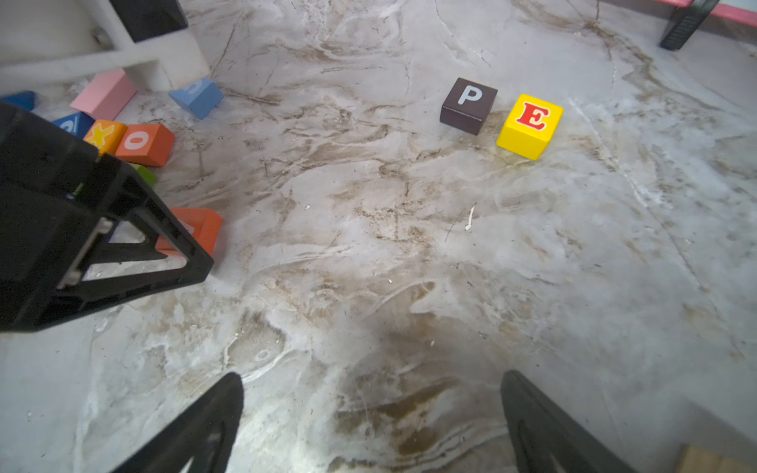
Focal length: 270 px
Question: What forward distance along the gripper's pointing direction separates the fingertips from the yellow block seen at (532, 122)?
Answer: Roughly 11.9 cm

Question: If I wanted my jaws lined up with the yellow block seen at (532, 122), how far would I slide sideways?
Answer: Right: 10.0 cm

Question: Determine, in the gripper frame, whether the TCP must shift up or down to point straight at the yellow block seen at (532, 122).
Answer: Up

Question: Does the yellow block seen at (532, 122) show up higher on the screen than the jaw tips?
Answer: Yes

